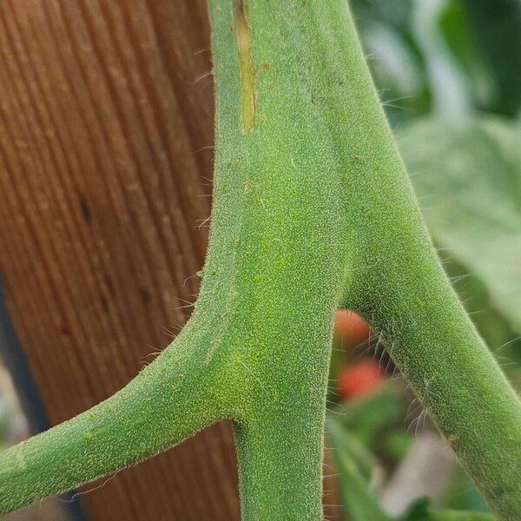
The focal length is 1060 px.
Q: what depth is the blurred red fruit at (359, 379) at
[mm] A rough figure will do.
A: 726
